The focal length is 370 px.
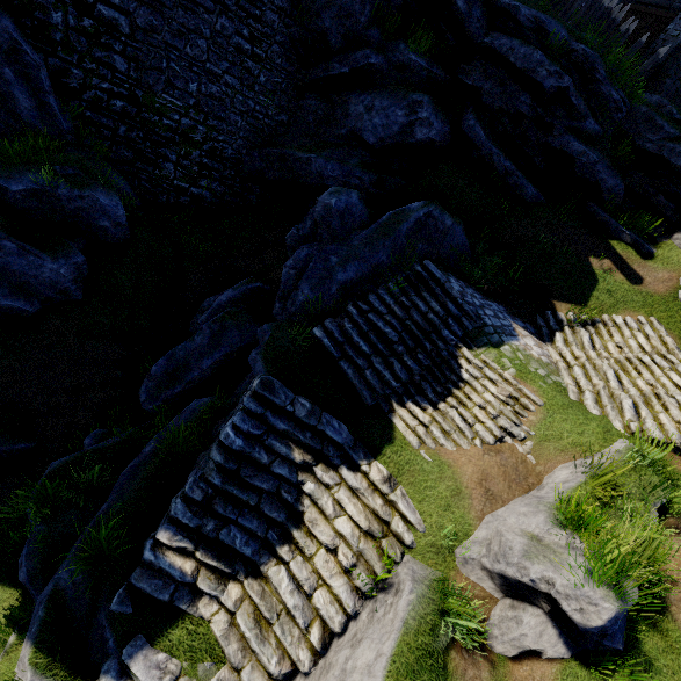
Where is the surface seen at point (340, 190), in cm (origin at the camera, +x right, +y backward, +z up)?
(0, -997, 408)

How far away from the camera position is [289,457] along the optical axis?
6.80m

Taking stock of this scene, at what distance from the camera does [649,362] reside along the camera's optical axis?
988cm

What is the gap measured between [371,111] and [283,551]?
475 inches

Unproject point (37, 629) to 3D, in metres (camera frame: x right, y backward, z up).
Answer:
(-4.32, -5.40, -4.11)

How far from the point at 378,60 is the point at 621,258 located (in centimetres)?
1010

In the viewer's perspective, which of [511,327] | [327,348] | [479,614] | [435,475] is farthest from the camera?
[511,327]

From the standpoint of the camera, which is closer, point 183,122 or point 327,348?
point 327,348

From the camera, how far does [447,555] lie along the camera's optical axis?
21.0 ft

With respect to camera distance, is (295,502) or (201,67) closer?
(295,502)

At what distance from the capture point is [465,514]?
665 cm

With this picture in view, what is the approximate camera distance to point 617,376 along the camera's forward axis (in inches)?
374

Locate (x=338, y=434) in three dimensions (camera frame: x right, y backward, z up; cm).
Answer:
(-5, -723, -180)

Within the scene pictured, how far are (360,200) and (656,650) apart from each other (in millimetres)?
10493

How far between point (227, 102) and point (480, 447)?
42.1ft

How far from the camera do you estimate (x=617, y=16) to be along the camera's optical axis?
506 inches

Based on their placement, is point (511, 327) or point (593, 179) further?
point (593, 179)

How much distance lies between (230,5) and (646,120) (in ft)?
44.1

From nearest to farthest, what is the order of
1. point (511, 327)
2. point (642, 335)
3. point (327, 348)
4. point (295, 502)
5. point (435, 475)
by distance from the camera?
1. point (295, 502)
2. point (435, 475)
3. point (327, 348)
4. point (511, 327)
5. point (642, 335)

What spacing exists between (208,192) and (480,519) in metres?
13.4

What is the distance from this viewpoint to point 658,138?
1159cm

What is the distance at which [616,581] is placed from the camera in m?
5.04

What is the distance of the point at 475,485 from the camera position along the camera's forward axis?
6947 mm
